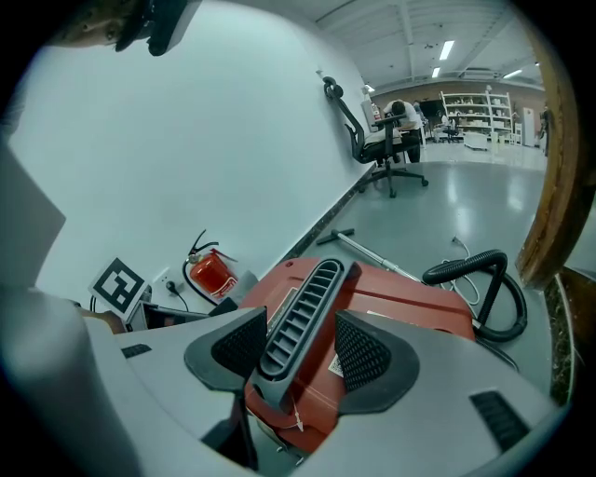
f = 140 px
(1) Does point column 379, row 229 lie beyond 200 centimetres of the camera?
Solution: No
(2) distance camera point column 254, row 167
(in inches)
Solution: 25.4 inches
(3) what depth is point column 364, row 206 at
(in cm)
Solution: 114.6 centimetres
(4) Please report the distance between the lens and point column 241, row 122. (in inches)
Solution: 21.5 inches
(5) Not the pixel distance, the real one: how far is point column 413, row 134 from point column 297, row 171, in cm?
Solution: 101.5 centimetres
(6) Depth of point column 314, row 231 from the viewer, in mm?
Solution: 1004 millimetres
